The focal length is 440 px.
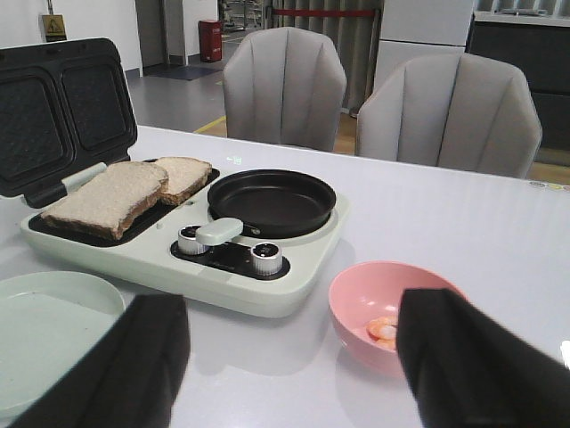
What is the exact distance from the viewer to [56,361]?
0.397m

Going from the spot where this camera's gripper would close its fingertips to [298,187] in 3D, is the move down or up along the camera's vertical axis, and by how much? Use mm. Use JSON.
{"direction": "up", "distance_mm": 55}

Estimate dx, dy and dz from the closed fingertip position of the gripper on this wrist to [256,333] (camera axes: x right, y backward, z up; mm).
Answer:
(-30, -327, -99)

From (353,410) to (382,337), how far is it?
0.253 ft

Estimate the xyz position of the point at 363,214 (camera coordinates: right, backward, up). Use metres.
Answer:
(0.127, -0.687, -0.017)

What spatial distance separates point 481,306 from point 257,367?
10.49 inches

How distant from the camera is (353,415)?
36.6 centimetres

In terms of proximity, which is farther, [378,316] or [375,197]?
[375,197]

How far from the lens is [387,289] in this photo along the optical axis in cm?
45.1

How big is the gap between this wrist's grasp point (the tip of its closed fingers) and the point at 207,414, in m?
0.290

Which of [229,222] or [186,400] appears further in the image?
[229,222]

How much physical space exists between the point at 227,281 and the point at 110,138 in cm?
35.5

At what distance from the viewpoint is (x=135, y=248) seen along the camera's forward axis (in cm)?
47.1

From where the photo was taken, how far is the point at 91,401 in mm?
73

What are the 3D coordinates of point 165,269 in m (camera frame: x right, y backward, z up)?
(-0.119, -0.444, -0.066)

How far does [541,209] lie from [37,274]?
0.736m

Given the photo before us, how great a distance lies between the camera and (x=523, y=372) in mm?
77

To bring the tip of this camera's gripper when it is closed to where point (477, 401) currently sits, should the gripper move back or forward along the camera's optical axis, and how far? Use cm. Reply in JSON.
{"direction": "back", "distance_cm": 3.2}

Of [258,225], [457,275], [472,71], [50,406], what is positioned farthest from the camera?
[472,71]

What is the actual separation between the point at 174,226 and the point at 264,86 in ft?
4.515

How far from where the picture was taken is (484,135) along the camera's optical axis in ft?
3.994

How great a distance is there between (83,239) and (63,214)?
0.048m

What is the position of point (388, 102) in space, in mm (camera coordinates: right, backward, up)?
(306, -1270, 291)

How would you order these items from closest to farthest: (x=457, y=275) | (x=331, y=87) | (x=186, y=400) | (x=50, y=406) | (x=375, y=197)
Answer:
1. (x=50, y=406)
2. (x=186, y=400)
3. (x=457, y=275)
4. (x=375, y=197)
5. (x=331, y=87)

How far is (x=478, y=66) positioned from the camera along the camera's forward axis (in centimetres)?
124.2

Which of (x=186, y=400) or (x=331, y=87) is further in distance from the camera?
(x=331, y=87)

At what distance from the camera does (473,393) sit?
8.6 cm
